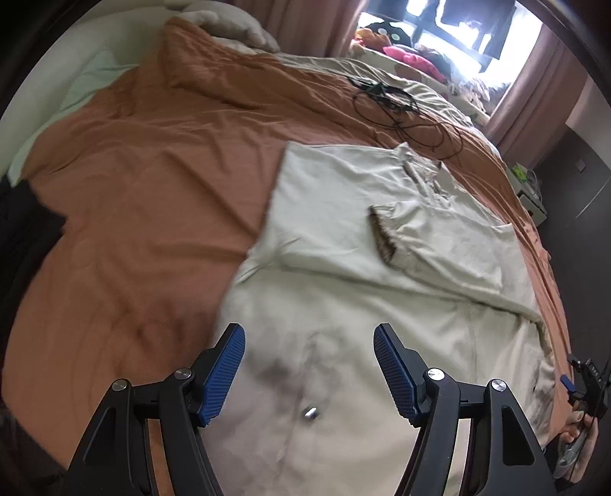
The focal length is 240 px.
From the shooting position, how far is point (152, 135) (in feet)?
1.25

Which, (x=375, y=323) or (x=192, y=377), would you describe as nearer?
(x=192, y=377)

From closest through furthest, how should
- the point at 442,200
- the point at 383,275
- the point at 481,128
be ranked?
the point at 383,275 → the point at 442,200 → the point at 481,128

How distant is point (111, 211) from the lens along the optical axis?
0.893 ft

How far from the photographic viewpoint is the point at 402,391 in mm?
74

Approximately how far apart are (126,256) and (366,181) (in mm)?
422

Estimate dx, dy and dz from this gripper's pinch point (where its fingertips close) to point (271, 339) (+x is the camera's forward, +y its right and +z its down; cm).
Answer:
(10.0, -3.4, 4.0)

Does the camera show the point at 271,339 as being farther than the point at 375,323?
No

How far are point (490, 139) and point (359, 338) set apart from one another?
1.81 metres

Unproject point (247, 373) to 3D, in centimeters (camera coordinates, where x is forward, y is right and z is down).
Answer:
(20.3, -5.5, 10.1)

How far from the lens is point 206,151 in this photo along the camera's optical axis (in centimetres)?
39.0

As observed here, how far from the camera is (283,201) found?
1.112ft

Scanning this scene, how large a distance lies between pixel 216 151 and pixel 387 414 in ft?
1.64

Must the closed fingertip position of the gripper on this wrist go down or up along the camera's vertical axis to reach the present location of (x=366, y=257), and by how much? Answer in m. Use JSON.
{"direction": "up", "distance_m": 0.047}

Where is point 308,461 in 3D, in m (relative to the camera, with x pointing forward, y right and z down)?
(0.165, 0.003, 0.181)

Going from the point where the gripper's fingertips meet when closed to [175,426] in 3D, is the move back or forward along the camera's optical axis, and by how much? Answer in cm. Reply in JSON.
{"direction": "back", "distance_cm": 8.2}

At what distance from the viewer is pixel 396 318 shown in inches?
11.06

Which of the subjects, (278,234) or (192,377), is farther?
(278,234)

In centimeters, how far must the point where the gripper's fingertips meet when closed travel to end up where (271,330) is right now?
11.5

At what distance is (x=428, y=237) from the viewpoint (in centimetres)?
38.3

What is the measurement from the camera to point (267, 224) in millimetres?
299

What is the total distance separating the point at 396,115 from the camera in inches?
23.44

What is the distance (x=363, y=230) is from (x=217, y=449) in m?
0.34

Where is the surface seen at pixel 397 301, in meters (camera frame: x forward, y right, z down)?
(0.298, 0.123, 0.047)

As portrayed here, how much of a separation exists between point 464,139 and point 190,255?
91.9cm

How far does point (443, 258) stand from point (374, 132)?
0.41 m

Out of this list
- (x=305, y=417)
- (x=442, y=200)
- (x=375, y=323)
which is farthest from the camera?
(x=442, y=200)
